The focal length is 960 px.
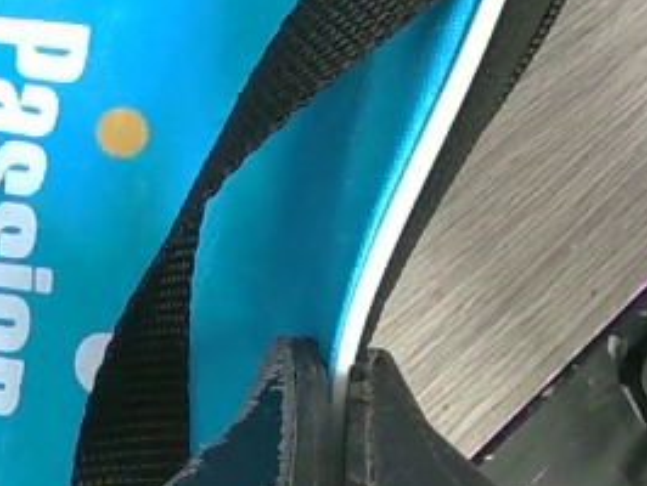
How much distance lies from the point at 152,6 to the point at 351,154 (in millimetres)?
78

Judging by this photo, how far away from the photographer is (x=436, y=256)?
286 mm

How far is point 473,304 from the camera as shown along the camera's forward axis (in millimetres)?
293

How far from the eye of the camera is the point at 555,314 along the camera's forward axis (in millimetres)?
309

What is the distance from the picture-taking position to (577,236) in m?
0.312

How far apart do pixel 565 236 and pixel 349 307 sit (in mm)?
200

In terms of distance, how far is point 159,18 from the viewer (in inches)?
7.56

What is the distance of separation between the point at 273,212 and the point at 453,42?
3.9 centimetres

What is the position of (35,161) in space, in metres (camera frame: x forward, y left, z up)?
(0.199, 0.059, 0.017)

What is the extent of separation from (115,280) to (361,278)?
86mm

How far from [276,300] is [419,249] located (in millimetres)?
145

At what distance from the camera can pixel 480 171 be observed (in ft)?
0.962

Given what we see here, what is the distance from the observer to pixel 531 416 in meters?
0.305

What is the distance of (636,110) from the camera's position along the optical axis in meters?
0.323

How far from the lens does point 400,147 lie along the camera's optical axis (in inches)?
4.98

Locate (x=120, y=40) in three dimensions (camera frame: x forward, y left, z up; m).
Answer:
(0.195, 0.041, 0.041)

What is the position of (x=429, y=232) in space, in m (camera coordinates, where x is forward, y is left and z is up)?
(0.285, -0.032, 0.003)
